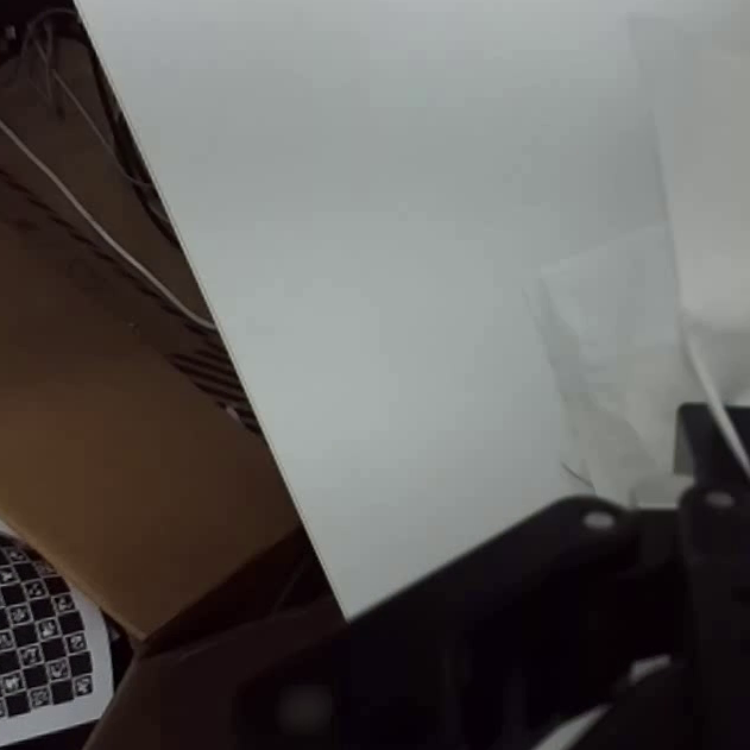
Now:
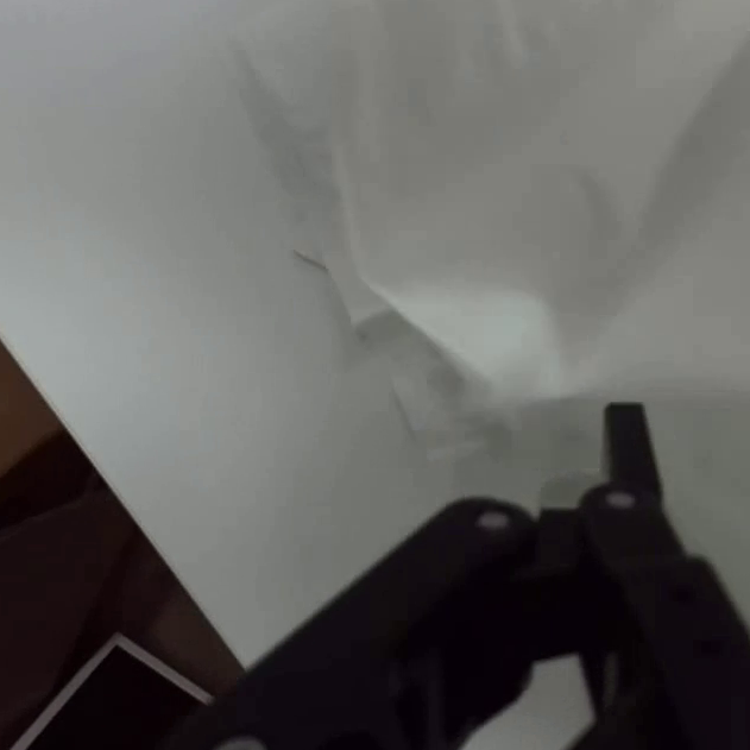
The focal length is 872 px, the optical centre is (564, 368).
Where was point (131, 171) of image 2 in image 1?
[433, 379]
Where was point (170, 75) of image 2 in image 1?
[481, 304]
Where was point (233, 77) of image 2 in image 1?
[535, 311]
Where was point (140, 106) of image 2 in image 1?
[451, 326]
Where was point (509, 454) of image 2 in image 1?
hidden
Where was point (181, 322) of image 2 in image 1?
[451, 513]
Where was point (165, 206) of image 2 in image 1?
[456, 411]
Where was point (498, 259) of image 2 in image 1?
out of view
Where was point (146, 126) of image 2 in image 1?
[453, 343]
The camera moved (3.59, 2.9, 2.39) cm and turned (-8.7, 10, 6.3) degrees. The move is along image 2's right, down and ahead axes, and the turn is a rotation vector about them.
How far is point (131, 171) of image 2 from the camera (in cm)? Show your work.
Same point in image 1: (433, 379)
Lens distortion: small
Without the rotation = (433, 379) rotated by (8.7, -10, -6.3) degrees = (264, 267)
Disparity in x = 264 − 131 = 133 px
Pixels from centre = 264 − 564 = -300 px
Depth = (focal length × move right − pixels from centre × move ahead) ÷ disparity = (872 × 3.59 − (-300) × 2.39) ÷ 133 = (3130.48 − (-717)) ÷ 133 = 3847.48 ÷ 133 = 28.9 cm
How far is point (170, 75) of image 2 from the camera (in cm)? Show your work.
Same point in image 1: (481, 304)
Lens distortion: small
Without the rotation = (481, 304) rotated by (8.7, -10, -6.3) degrees = (305, 183)
Disparity in x = 305 − 170 = 135 px
Pixels from centre = 305 − 564 = -259 px
Depth = (focal length × move right − pixels from centre × move ahead) ÷ disparity = (872 × 3.59 − (-259) × 2.39) ÷ 135 = (3130.48 − (-619.01)) ÷ 135 = 3749.49 ÷ 135 = 27.8 cm
